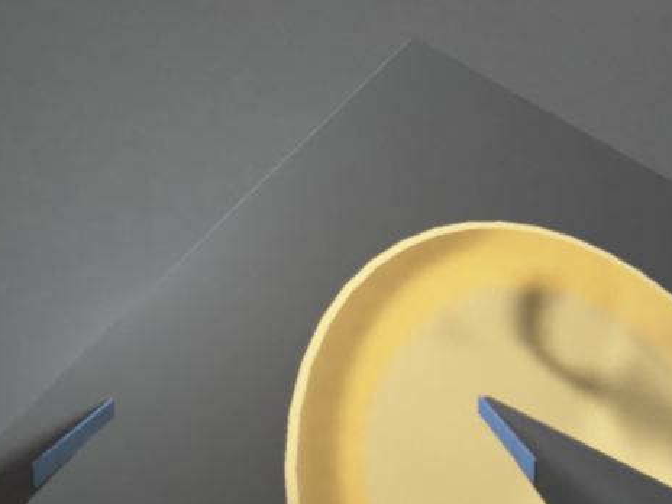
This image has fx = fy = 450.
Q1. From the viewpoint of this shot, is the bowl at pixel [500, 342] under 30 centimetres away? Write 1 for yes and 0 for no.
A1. 1

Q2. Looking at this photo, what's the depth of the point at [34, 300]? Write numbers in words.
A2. ninety-six centimetres

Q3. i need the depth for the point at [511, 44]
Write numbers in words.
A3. one hundred eighty-one centimetres

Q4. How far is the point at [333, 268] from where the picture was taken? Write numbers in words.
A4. twenty-three centimetres

